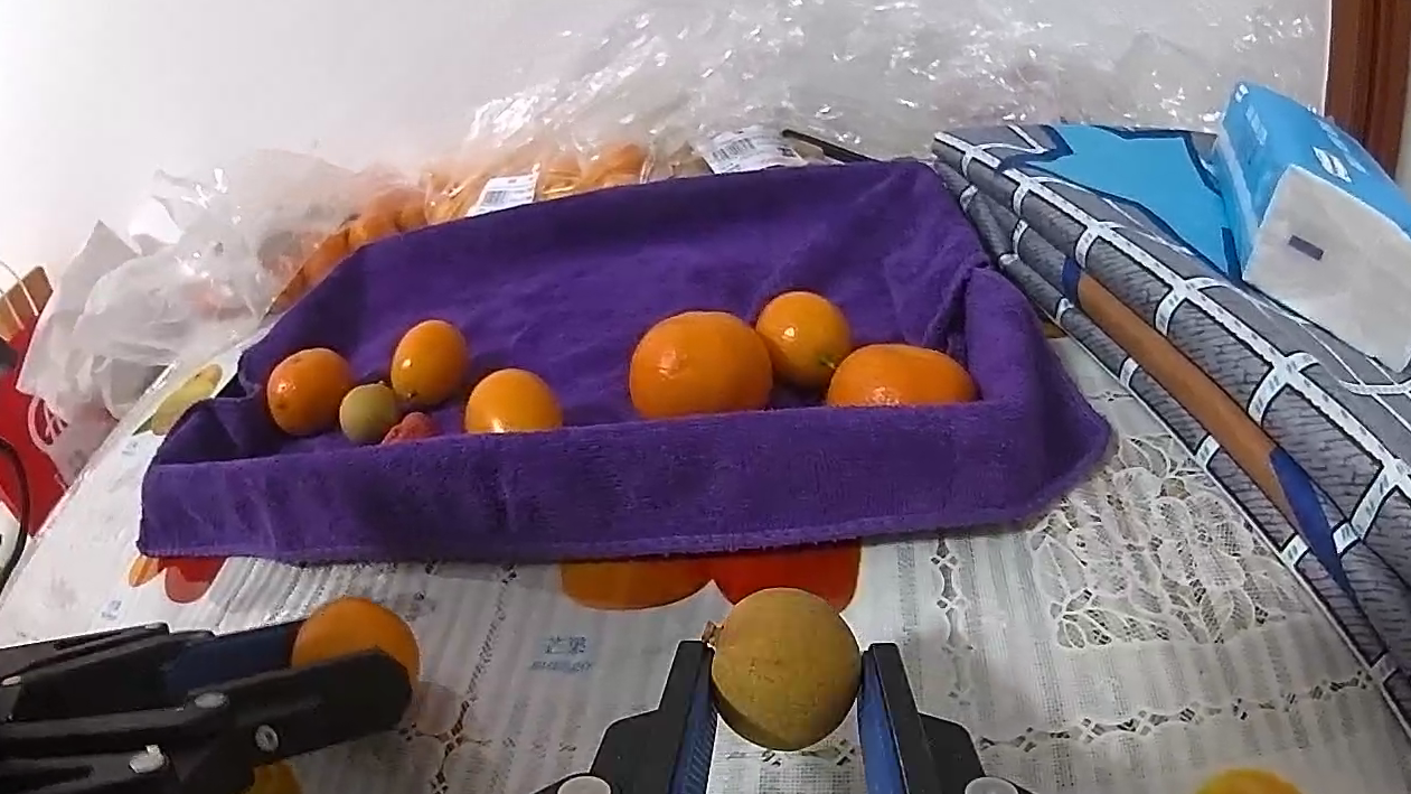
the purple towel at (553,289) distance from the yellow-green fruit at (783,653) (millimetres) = 268
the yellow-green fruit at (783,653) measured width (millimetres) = 24
